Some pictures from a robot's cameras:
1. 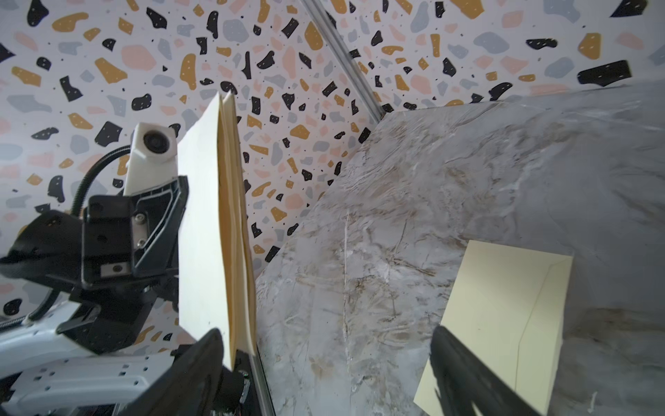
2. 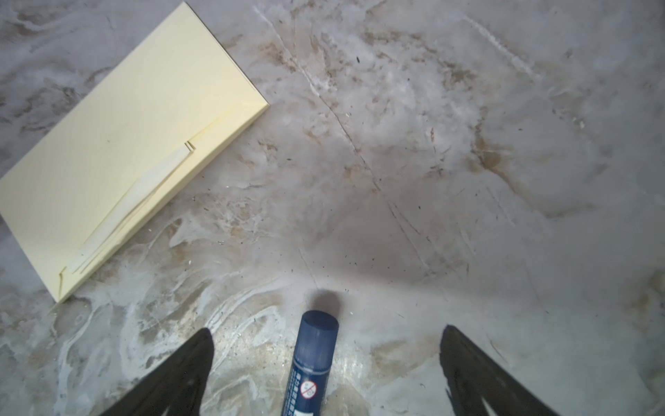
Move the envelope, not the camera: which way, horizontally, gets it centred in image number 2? right
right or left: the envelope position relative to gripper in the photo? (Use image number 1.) right
